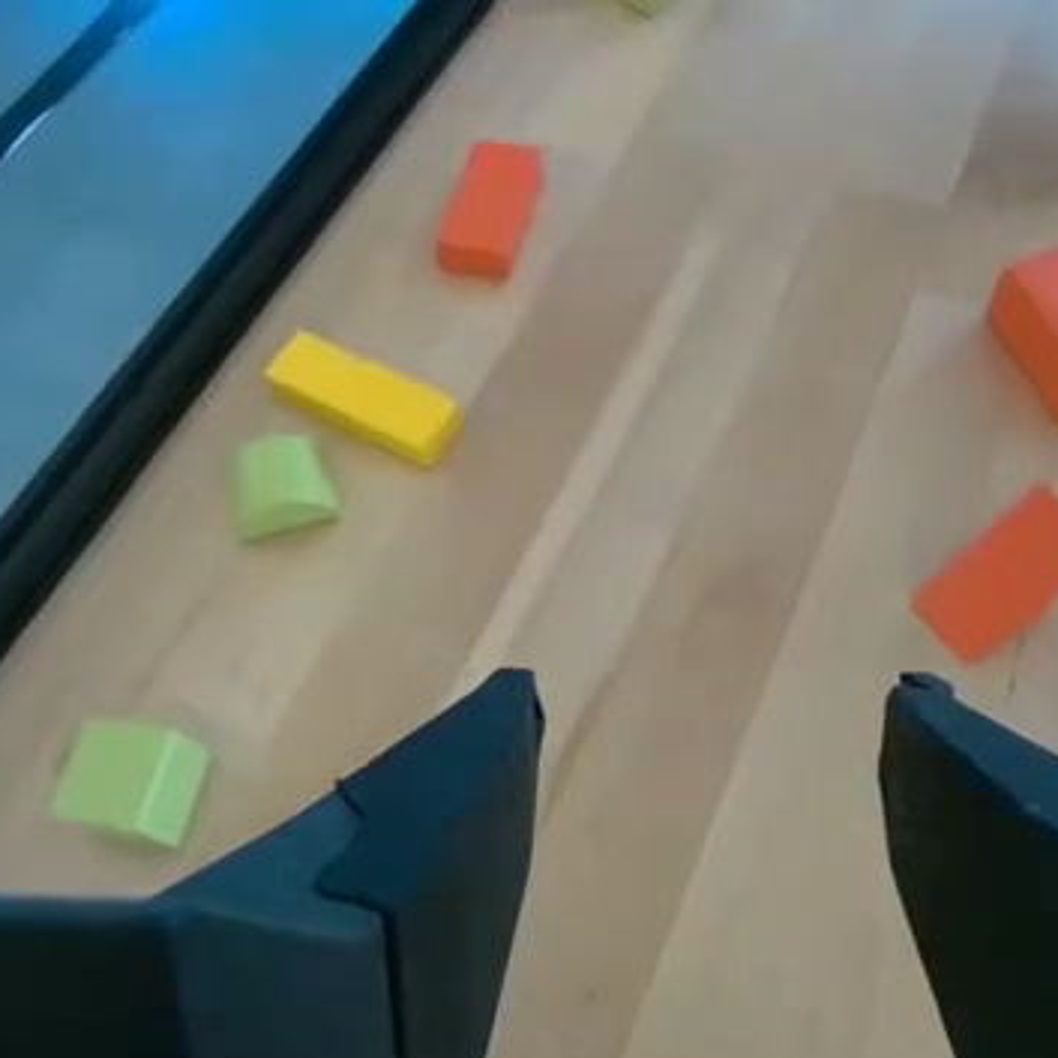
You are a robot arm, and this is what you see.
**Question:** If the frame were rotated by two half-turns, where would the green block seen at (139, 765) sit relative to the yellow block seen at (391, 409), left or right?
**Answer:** Left

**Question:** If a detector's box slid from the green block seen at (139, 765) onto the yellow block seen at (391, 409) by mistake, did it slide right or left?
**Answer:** Right

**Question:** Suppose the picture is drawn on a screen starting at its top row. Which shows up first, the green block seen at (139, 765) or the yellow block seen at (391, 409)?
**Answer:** The yellow block

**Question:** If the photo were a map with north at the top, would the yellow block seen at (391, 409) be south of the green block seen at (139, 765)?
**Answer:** No

